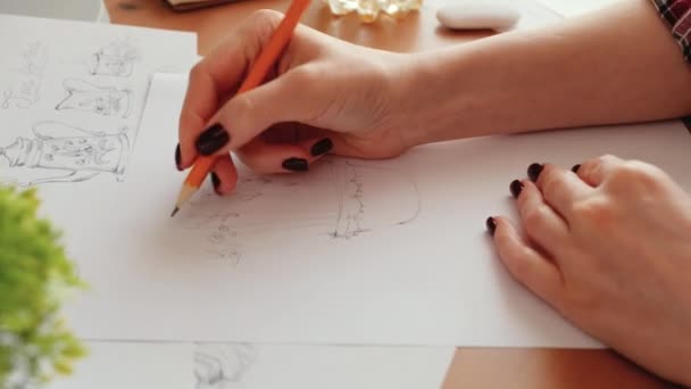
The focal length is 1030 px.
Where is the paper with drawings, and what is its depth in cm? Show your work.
Pixel: (327, 245)
Endpoints: (77, 258), (687, 185)
Apparent size = √((687 − 77)² + (258 − 185)²) = 614 px
Actual size ≈ 31.0 cm
Distance = focal length × actual size / apparent size = 1030 × 31.0 / 614 = 52.0 cm
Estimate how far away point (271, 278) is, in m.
0.505
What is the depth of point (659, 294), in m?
0.486
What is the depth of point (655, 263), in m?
0.491
